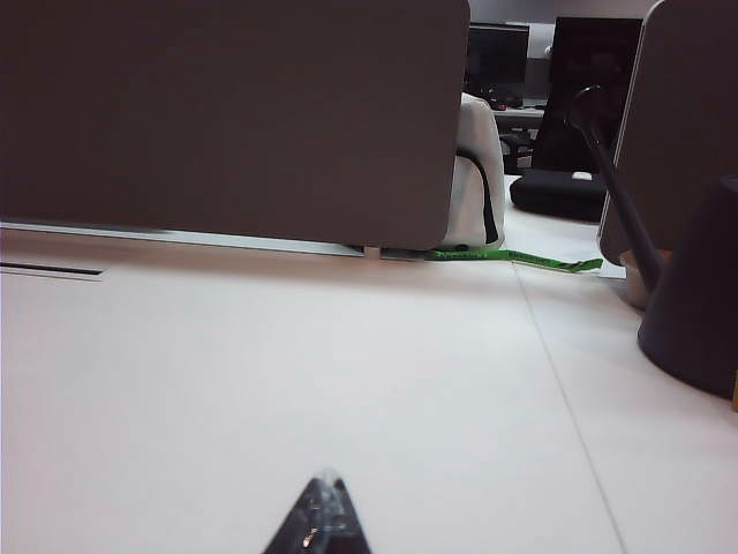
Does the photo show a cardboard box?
No.

How far into the scene is pixel <565, 23>, counting from the camera?
About 3027 millimetres.

Where in the image can you see a green strip?
<514, 257>

